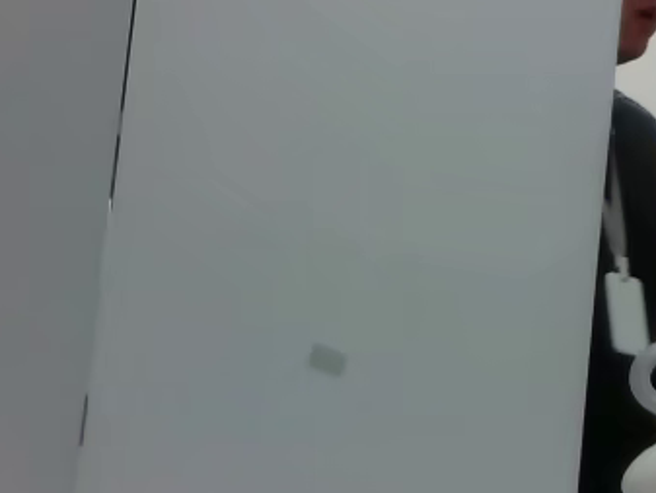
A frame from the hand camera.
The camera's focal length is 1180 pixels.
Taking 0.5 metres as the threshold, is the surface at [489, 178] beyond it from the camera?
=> yes
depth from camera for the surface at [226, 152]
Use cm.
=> 101.3 centimetres
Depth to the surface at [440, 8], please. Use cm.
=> 99.9 centimetres
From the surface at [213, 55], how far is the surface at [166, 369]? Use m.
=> 0.274 metres
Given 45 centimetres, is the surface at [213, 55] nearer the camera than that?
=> no
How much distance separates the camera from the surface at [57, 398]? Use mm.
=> 962 millimetres
